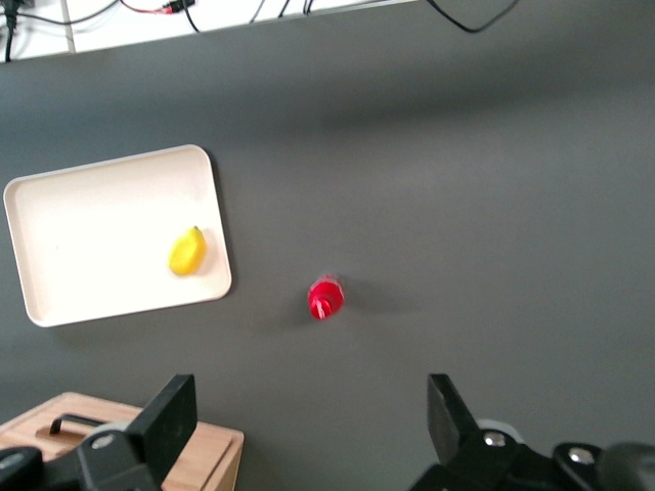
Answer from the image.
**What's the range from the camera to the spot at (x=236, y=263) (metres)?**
Looks like 0.682 metres.

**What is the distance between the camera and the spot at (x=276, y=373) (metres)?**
Roughly 0.687 metres from the viewpoint.

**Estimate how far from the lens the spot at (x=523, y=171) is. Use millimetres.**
663 millimetres, roughly.

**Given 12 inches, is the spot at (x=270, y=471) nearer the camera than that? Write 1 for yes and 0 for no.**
0

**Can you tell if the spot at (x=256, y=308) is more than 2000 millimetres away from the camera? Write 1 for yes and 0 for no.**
0

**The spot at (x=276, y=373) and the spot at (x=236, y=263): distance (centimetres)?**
I get 20.5 centimetres.

